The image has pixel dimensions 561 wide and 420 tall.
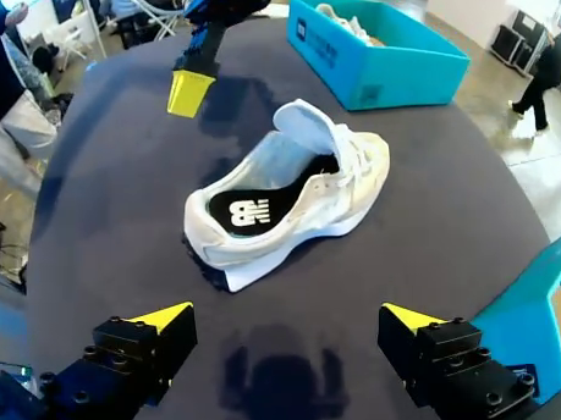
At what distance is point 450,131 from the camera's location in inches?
17.28

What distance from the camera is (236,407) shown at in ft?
0.710

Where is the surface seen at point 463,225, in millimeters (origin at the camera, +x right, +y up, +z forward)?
(287, -23, 329)

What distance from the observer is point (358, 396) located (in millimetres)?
222

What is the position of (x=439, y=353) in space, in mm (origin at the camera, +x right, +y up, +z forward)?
(49, -45, 60)

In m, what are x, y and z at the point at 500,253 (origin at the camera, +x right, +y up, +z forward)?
(0.361, -0.070, 0.304)

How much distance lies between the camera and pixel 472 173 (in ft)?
1.257

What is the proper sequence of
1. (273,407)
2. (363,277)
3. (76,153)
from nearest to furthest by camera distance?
(273,407) → (363,277) → (76,153)

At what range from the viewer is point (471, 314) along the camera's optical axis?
261 mm

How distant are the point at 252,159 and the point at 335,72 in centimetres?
30.7

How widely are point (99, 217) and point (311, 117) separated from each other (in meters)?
0.339

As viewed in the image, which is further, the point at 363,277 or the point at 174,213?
the point at 174,213

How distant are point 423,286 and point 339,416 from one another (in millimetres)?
193

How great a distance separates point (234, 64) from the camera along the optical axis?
0.531 m

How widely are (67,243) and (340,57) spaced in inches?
22.12

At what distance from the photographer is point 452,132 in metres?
0.438

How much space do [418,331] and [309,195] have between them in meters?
0.172

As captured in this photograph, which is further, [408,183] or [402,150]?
[402,150]

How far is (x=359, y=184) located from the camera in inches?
11.24

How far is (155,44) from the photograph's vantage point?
25.08 inches

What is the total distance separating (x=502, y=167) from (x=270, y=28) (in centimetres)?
74.8

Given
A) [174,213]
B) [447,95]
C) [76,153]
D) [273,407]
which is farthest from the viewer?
[447,95]
